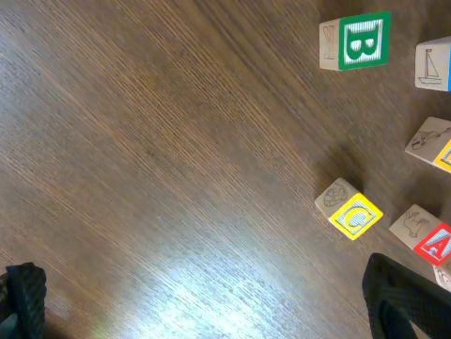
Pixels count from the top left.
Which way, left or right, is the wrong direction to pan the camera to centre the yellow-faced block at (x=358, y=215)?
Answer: Left
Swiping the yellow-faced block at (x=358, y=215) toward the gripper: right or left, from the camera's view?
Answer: Left
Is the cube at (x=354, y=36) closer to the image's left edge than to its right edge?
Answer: No
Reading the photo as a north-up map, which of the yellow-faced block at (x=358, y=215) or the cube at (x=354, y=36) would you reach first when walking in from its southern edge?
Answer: The yellow-faced block
